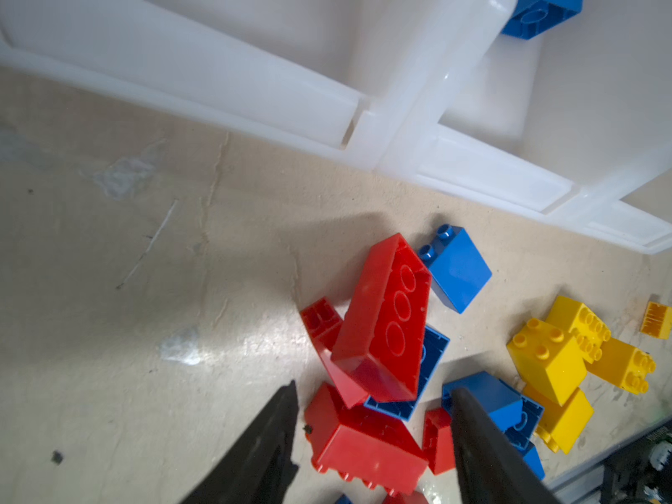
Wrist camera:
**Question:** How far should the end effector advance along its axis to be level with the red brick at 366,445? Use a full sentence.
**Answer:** Measured along the approach axis, the fingertips are short of the red brick at 366,445 by 2.0 centimetres.

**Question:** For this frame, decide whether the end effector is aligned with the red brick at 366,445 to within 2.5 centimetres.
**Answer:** no

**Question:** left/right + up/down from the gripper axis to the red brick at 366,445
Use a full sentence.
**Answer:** To line the gripper up with the red brick at 366,445 in its own frame, it should move 0.2 centimetres left and 5.5 centimetres down.

